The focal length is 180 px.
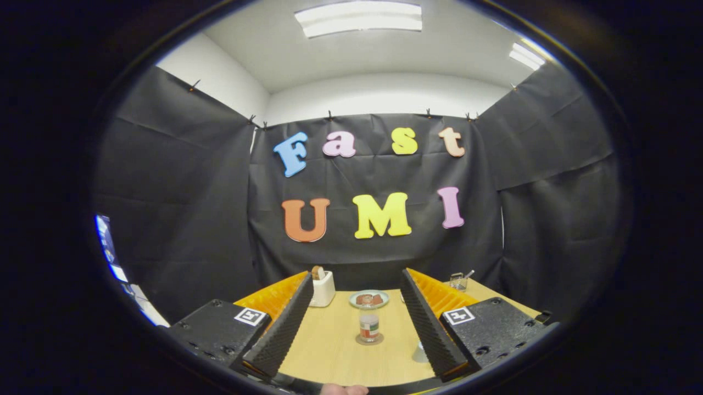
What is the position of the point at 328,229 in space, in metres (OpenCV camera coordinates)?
(-0.167, 0.170, 1.073)

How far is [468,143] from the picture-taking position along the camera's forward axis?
1.16 metres

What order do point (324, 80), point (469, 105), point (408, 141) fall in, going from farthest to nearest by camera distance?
point (324, 80)
point (469, 105)
point (408, 141)

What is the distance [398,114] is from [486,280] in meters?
1.64

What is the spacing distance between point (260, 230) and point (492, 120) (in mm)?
2009

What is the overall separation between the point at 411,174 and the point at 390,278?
780 mm

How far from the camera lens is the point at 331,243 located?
105.1 centimetres

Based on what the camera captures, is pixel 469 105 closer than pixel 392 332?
No

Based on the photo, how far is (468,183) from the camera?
1.11 meters

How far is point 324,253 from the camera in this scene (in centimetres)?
103.6

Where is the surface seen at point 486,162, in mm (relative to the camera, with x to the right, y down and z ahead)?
(1049, -392, 1130)

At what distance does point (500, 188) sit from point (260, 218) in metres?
1.76

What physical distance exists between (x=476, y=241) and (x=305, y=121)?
1652mm

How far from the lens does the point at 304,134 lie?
1231mm

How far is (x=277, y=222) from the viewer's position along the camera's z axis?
1.10 m

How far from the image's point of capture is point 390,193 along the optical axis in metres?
1.12

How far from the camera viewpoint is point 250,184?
1.13m

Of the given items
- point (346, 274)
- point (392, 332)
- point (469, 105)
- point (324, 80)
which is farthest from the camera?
point (324, 80)

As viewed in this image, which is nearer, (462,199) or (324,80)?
(462,199)

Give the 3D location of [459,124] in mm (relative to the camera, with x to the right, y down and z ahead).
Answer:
(881, -783, 1209)

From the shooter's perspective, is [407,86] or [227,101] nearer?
[227,101]

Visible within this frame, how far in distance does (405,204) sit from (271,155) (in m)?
1.05

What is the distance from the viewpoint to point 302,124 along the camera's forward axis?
125.9cm
